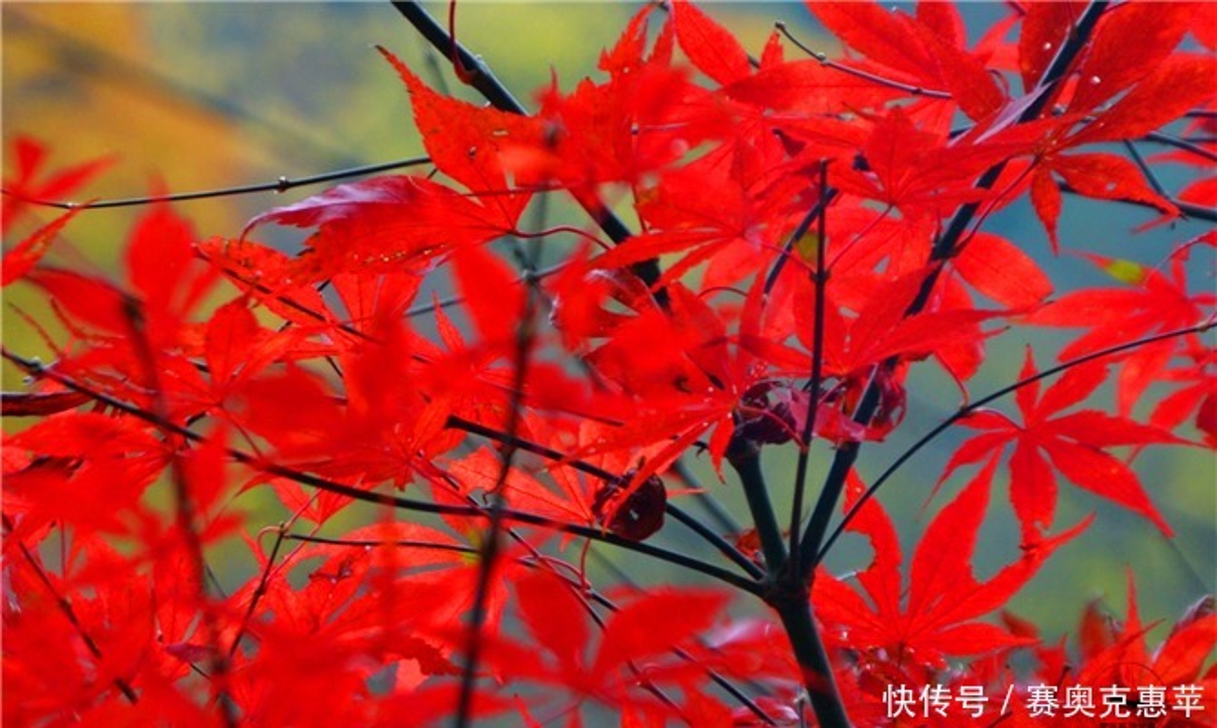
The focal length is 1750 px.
What's the camera depth reading for the maple leaf @ <929, 585>?
a. 0.643 metres b. 0.373 metres
Answer: b
how long the thin twig @ <816, 376> in real life
a. 0.044 metres b. 0.074 metres
Answer: b
Find the true width of the thin twig @ <816, 376>.
Answer: 0.002 metres
Could you tell me the width of the maple leaf @ <929, 585>?
a. 0.060 metres b. 0.037 metres
Answer: a
